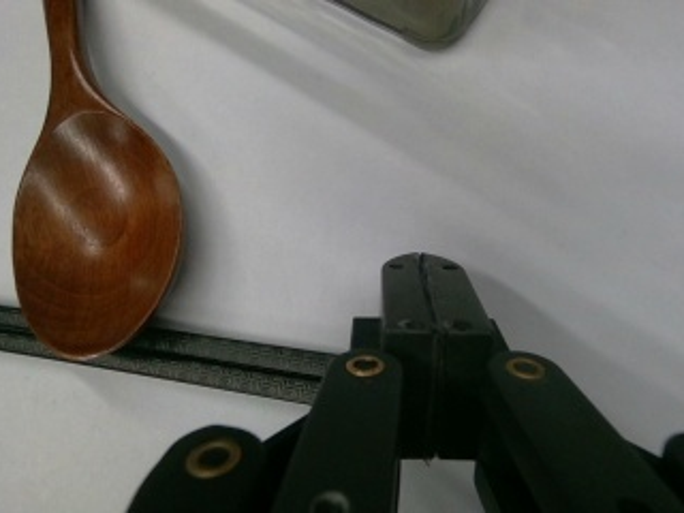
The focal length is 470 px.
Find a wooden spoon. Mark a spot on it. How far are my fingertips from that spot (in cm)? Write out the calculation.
Where the fingertips would meet: at (408, 283), depth ≈ 11.2 cm
Wooden spoon: at (97, 208), depth ≈ 11.9 cm
Ahead = object depth - fingertip depth = 11.9 - 11.2 = 0.7 cm
Right of the fingertips ≈ -7.9 cm
Down from the fingertips ≈ -1.9 cm
Distance = sqrt(ahead^2 + right^2 + down^2) = sqrt(0.7^2 + (-7.9)^2 + (-1.9)^2) = 8.2 cm
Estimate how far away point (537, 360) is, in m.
0.071
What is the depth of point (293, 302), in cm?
11.2
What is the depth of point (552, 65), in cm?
12.7
